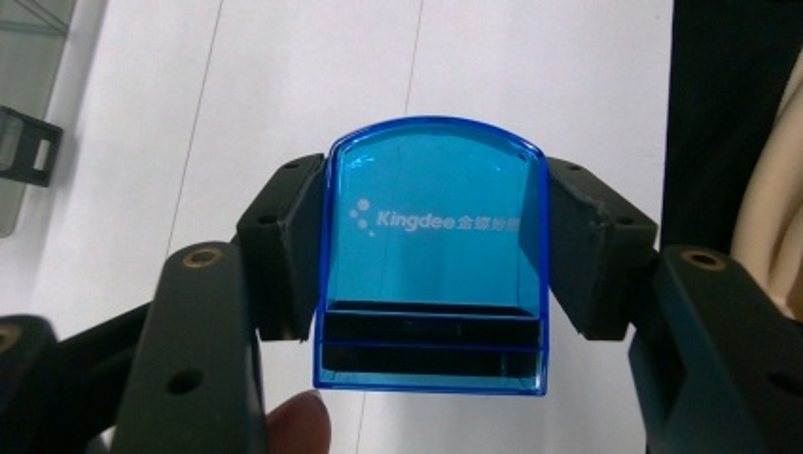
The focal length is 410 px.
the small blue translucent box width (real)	47 millimeters
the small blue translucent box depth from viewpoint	82 millimeters
